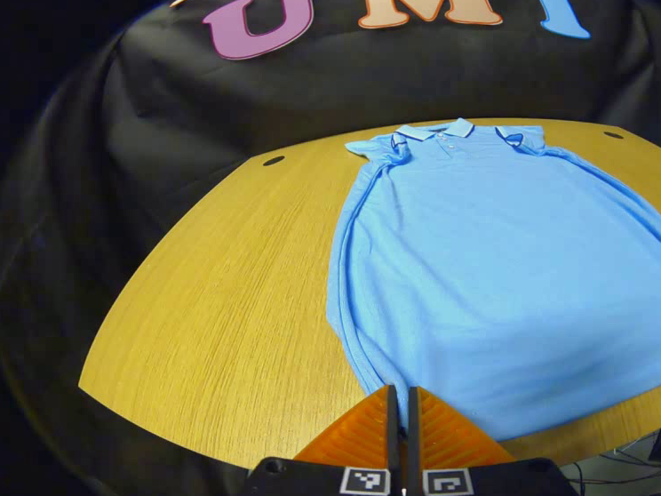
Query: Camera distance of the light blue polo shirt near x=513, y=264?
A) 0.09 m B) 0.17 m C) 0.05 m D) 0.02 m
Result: B
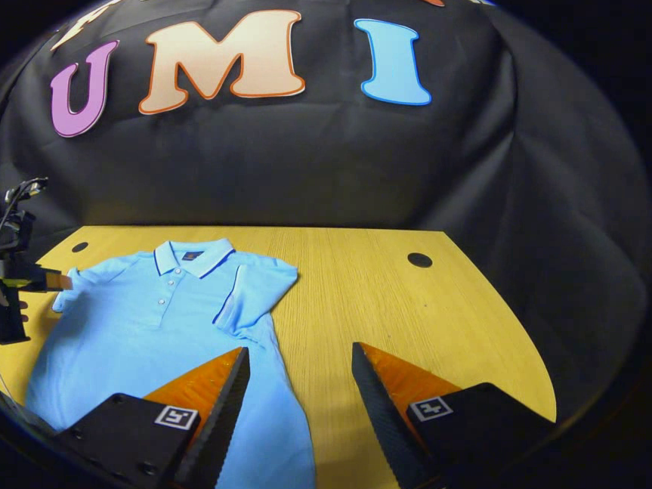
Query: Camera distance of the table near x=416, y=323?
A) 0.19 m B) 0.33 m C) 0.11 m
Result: B
